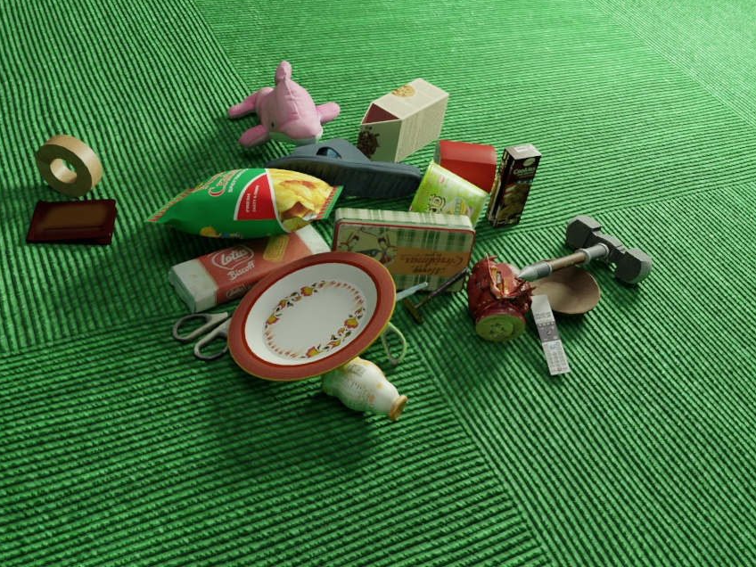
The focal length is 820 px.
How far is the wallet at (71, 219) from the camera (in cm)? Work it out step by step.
Edge pixels: (31, 221), (114, 222)
Actual span ≈ 12.2 cm
Span in the image = √((114 − 31)² + (222 − 221)²) = 83 px
Depth = focal length × actual span / span in the image = 820 × 12.2 / 83 = 120.5 cm
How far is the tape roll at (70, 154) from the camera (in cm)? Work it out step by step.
Edge pixels: (46, 141), (91, 189)
Actual span ≈ 9.9 cm
Span in the image = √((91 − 46)² + (189 − 141)²) = 66 px
Depth = focal length × actual span / span in the image = 820 × 9.9 / 66 = 123.0 cm
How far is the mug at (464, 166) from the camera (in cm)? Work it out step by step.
Edge pixels: (437, 141), (495, 175)
Actual span ≈ 11.5 cm
Span in the image = √((495 − 437)² + (175 − 141)²) = 67 px
Depth = focal length × actual span / span in the image = 820 × 11.5 / 67 = 140.7 cm
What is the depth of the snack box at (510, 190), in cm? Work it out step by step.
Edge pixels: (525, 143), (497, 227)
Actual span ≈ 14.3 cm
Span in the image = √((525 − 497)² + (227 − 143)²) = 89 px
Depth = focal length × actual span / span in the image = 820 × 14.3 / 89 = 131.8 cm
